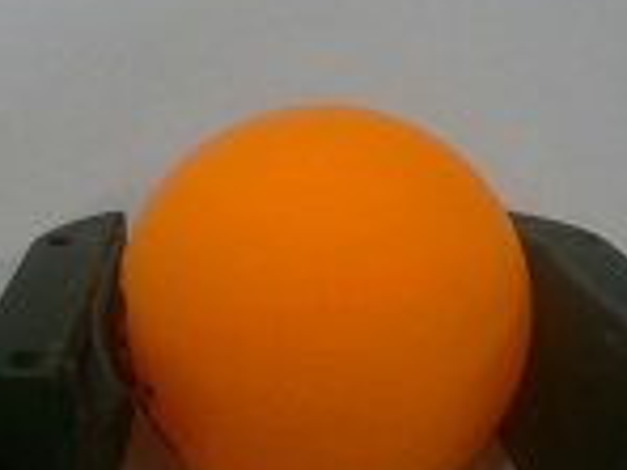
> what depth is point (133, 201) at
Roughly 12 centimetres.
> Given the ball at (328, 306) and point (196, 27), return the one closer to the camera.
The ball at (328, 306).
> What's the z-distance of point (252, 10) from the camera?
Roughly 14 centimetres.
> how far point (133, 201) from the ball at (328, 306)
Roughly 6 centimetres.
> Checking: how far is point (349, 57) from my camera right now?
Roughly 14 centimetres.
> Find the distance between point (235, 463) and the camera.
Roughly 8 centimetres.
